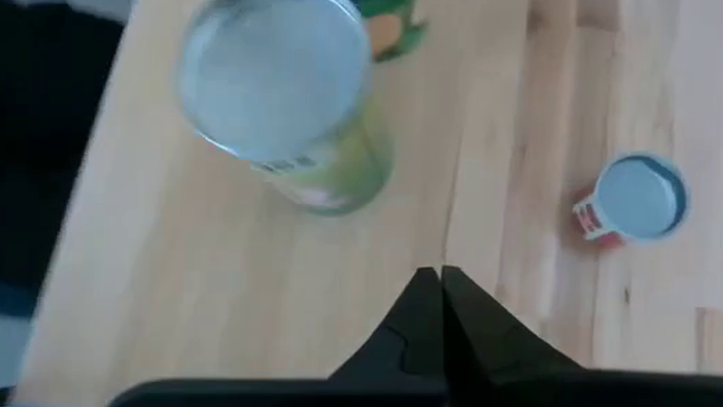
what is distance between pixel <276, 136> and pixel <623, 182>
(a) 105.3cm
(b) 26.5cm
(c) 209.8cm
(d) 52.8cm
Answer: (b)
From the camera's point of view, which is nearer: pixel <625, 70> or pixel <289, 328>?
(a) pixel <289, 328>
(b) pixel <625, 70>
Answer: (a)
Pick the nearer of pixel <276, 136> and pixel <664, 89>.
(a) pixel <664, 89>
(b) pixel <276, 136>
Answer: (b)
Which is further into the scene, pixel <580, 154> or pixel <32, 266>?
(a) pixel <580, 154>
(b) pixel <32, 266>
Answer: (b)
How far apart are pixel <625, 70> and pixel <580, 154> in real space, point to point?
(a) 12.7cm
(b) 9.0cm
Answer: (b)
How far does pixel <623, 182> lie from the point of view of this shot?
(a) 30.8cm
(b) 17.4cm
(c) 96.2cm
(d) 54.4cm
Answer: (a)
how far apart pixel <32, 266> and pixel <289, 328>
(a) 265.4cm
(b) 89.8cm
(c) 52.2cm
(d) 154.4cm
Answer: (c)
